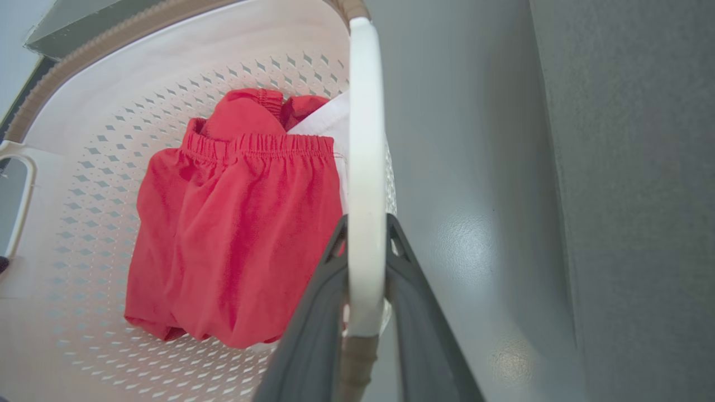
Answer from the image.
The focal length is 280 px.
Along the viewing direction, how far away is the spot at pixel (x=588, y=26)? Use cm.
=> 15.9
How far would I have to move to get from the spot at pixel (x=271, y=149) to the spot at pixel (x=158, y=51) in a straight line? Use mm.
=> 113
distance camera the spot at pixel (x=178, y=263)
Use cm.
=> 20.1
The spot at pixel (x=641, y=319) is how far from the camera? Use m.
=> 0.124
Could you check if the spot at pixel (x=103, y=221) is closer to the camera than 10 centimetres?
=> no
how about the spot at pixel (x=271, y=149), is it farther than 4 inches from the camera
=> yes
